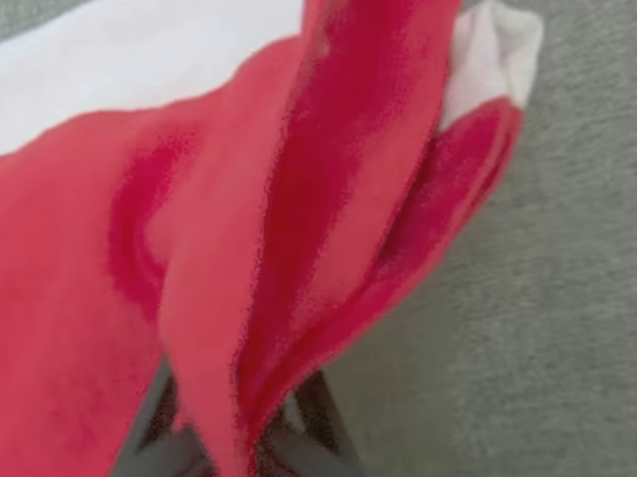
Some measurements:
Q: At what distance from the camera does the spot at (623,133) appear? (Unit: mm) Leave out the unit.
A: 141
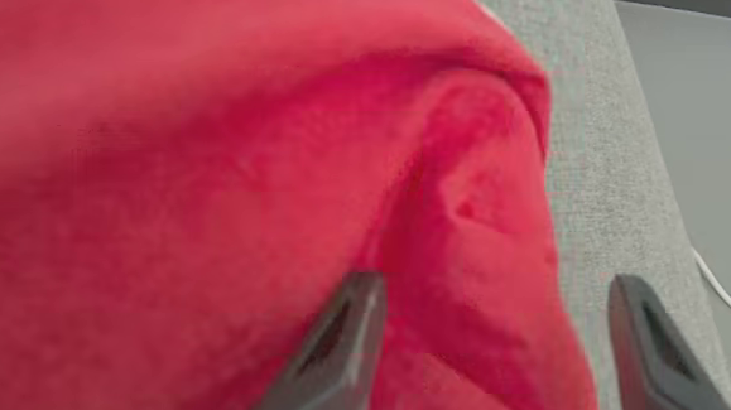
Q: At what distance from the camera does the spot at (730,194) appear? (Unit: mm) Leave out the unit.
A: 713
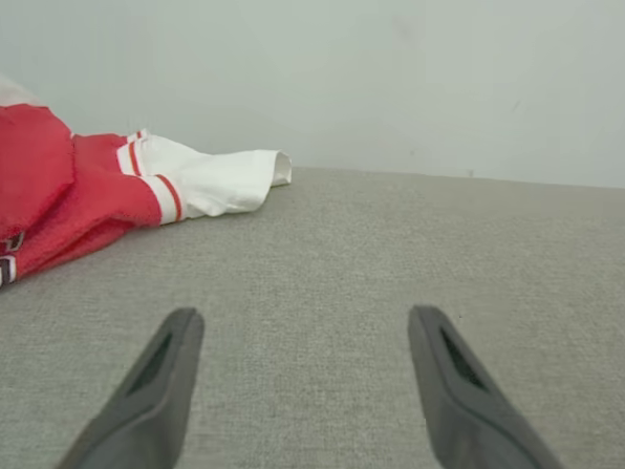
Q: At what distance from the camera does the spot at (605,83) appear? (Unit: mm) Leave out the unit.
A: 673
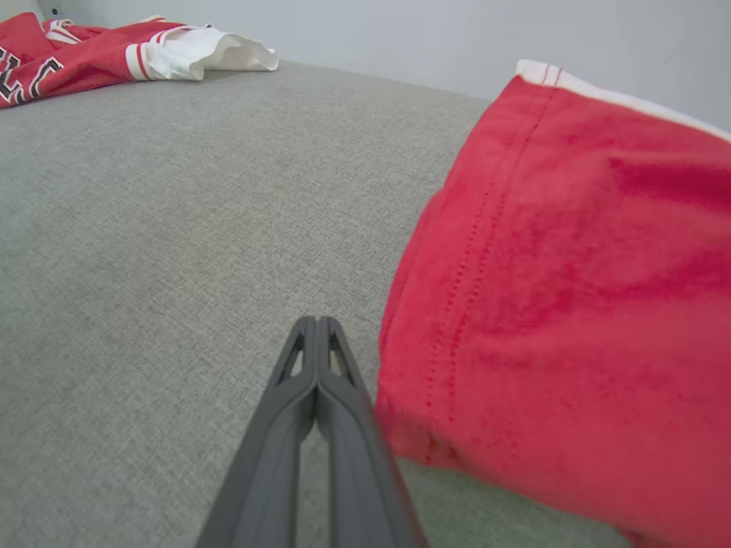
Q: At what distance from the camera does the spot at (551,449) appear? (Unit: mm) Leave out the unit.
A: 85
